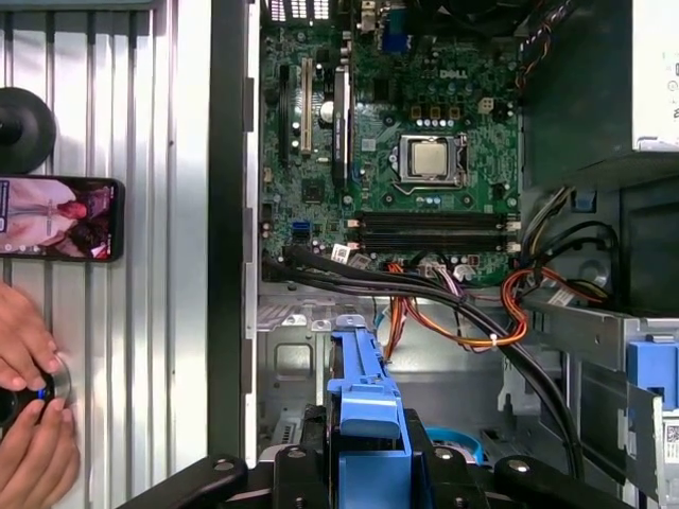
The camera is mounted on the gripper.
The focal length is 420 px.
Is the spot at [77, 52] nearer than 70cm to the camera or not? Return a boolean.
true
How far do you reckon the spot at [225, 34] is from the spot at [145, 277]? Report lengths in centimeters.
approx 25cm
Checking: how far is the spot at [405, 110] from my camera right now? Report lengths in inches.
Maybe 16in.
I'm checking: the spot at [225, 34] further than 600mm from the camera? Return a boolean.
false
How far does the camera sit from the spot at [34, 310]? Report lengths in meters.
About 0.39m.
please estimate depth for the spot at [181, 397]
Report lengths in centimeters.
It's roughly 41cm from the lens.
